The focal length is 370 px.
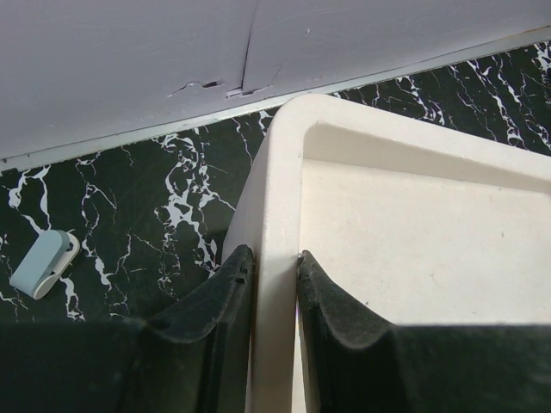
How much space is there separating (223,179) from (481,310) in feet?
0.992

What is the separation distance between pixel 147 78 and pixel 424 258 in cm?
31.3

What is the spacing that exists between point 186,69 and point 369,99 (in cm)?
24.5

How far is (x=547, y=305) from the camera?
200 millimetres

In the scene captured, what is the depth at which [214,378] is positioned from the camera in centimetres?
7.0

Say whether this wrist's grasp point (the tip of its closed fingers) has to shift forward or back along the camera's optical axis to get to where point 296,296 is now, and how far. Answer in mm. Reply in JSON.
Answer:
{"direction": "back", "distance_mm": 21}

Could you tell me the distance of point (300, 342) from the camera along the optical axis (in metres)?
0.135

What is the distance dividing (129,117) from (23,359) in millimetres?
418

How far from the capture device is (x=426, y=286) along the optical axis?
7.17 inches

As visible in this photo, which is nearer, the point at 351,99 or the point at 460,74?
the point at 351,99

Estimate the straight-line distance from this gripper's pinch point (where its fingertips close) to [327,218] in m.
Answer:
0.039

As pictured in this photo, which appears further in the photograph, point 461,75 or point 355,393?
point 461,75

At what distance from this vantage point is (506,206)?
20.7 centimetres

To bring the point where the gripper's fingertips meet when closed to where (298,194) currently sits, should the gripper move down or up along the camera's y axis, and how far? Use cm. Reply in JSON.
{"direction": "up", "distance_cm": 2.4}

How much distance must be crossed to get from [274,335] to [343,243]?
68mm

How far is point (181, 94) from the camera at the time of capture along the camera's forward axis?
0.410 metres

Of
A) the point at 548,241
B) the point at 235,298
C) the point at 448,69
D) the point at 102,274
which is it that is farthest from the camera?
the point at 448,69

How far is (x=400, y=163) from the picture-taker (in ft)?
0.602

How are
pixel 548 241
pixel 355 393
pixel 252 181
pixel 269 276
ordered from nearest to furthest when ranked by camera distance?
pixel 355 393 → pixel 269 276 → pixel 252 181 → pixel 548 241

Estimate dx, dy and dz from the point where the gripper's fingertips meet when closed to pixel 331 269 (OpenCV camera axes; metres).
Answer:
(0.026, 0.010, 0.022)

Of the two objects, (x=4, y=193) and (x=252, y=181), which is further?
(x=4, y=193)

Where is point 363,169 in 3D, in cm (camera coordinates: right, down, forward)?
(4.4, -1.8, 18.6)

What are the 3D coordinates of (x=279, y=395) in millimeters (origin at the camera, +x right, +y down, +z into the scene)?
(1, 60, 117)

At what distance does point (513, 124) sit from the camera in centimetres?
53.2

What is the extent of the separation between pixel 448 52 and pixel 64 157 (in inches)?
20.94

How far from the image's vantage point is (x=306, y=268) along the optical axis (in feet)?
0.392

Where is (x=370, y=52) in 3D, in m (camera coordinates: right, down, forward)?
(0.122, -0.197, 0.474)
